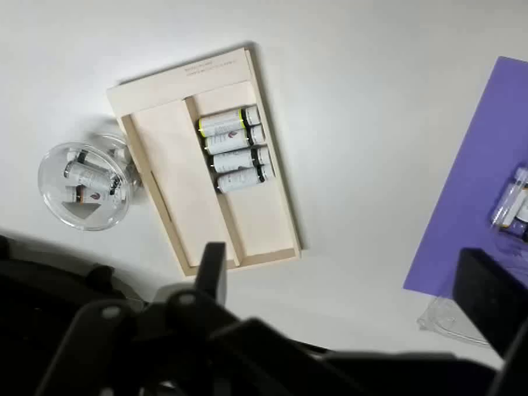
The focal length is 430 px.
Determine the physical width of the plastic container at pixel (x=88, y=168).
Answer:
0.131 metres.
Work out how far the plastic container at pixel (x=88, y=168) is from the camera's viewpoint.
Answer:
0.551 metres.
